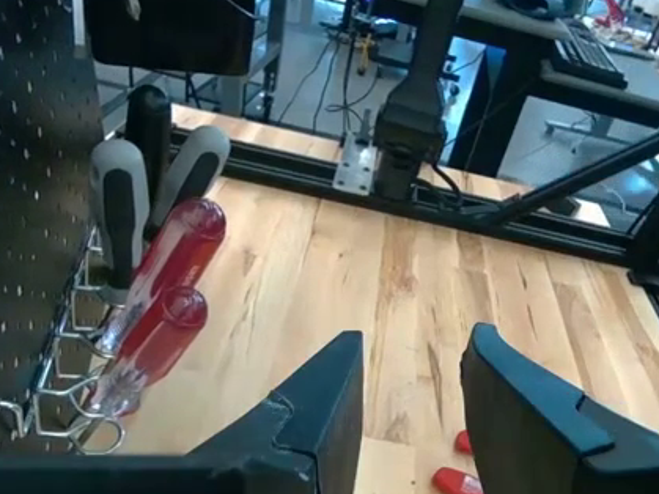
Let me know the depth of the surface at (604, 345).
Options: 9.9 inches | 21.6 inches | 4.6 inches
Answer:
21.6 inches
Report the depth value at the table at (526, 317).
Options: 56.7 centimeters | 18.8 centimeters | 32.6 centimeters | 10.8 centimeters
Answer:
56.7 centimeters
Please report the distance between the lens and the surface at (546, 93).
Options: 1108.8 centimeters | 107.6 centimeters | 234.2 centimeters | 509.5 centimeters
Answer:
107.6 centimeters
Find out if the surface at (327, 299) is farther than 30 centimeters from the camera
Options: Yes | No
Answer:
Yes
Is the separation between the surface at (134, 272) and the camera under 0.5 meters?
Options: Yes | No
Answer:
Yes
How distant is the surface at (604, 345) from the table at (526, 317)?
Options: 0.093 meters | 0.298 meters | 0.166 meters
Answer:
0.093 meters
